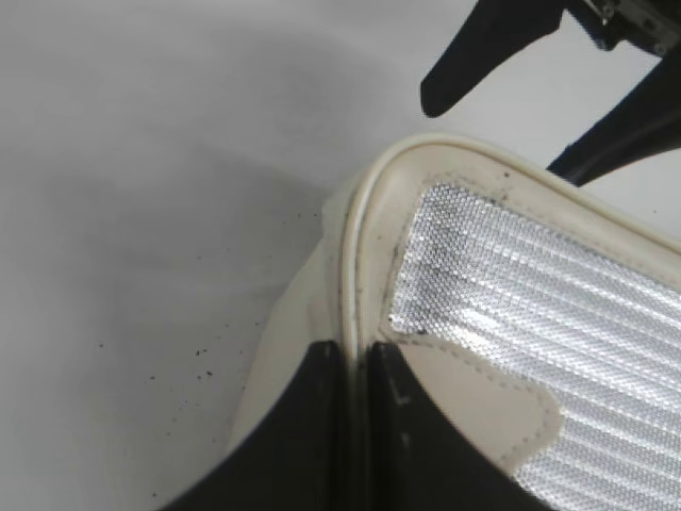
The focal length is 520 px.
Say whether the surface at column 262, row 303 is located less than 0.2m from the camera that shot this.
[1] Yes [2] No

2

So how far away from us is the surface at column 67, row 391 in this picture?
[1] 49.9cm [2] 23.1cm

2

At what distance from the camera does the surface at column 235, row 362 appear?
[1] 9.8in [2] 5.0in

1

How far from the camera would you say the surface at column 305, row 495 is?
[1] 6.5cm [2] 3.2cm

1

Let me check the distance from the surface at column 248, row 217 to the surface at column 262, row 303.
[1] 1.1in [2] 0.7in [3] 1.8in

3

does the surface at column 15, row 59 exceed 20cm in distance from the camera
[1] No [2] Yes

2

